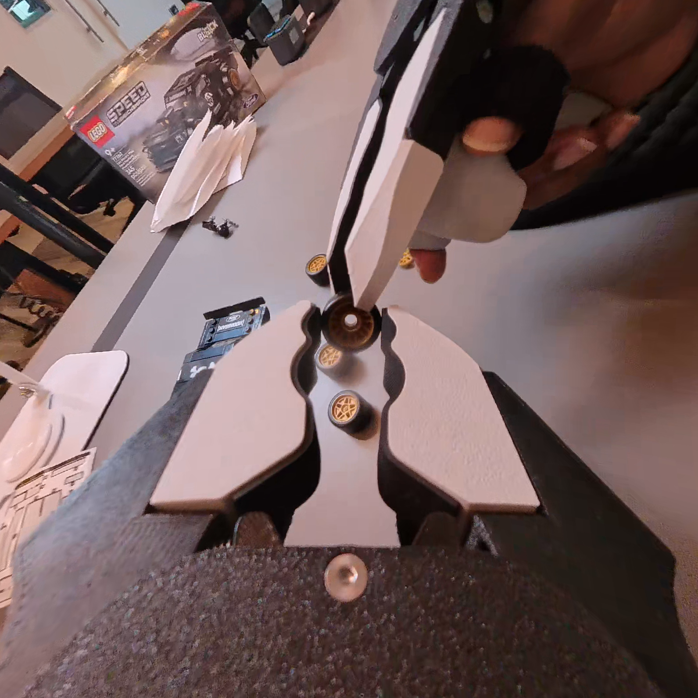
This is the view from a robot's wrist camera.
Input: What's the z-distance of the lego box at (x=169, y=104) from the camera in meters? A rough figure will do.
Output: That's 0.51 m.
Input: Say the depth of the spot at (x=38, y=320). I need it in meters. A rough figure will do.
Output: 2.55 m or so.
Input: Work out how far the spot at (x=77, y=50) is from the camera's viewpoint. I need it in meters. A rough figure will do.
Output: That's 3.86 m.
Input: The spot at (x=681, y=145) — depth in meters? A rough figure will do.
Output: Looks like 0.19 m.
